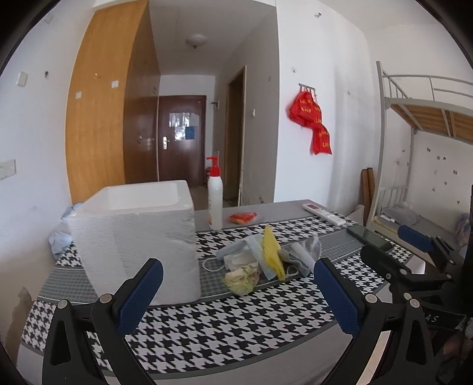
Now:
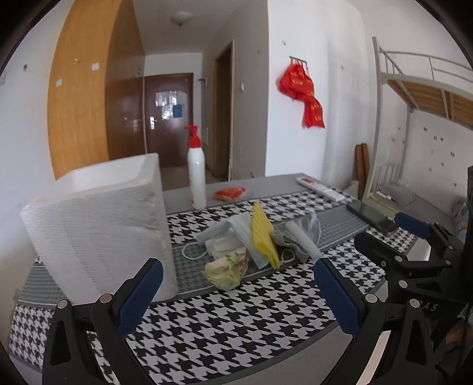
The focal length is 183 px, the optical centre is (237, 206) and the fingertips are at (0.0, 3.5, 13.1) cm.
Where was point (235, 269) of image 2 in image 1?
[249, 279]
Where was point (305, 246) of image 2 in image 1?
[307, 263]
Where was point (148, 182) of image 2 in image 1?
[190, 207]
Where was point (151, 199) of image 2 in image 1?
[191, 220]
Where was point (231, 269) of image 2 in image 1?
[246, 278]
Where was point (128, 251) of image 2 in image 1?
[167, 258]
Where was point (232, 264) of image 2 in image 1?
[247, 274]
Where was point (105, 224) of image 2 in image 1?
[152, 236]
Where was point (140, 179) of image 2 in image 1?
[183, 204]
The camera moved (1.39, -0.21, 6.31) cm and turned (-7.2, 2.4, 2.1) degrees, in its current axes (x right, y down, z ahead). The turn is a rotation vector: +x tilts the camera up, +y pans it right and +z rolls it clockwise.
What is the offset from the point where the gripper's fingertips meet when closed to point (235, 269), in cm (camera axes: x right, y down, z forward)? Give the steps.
In image 1: (249, 279)
Lens distortion: too large to triangulate
Depth ≈ 23.2 cm
Right of the camera ≈ -0.3 cm
Down from the camera ≈ 8.4 cm
From the fingertips = (right, down, depth) - fingertips = (-0.3, 8.4, 23.2) - (0.0, 3.5, 13.1) = (-0.3, 4.9, 10.1) cm
Would the fingertips close on that exact spot? no
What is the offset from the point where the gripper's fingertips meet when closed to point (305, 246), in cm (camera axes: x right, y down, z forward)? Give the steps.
In image 1: (307, 263)
Lens distortion: too large to triangulate
Depth ≈ 30.0 cm
Right of the camera ≈ 11.8 cm
Down from the camera ≈ 7.1 cm
From the fingertips = (right, down, depth) - fingertips = (11.8, 7.1, 30.0) - (0.0, 3.5, 13.1) = (11.8, 3.6, 16.9) cm
Would the fingertips close on that exact spot? no
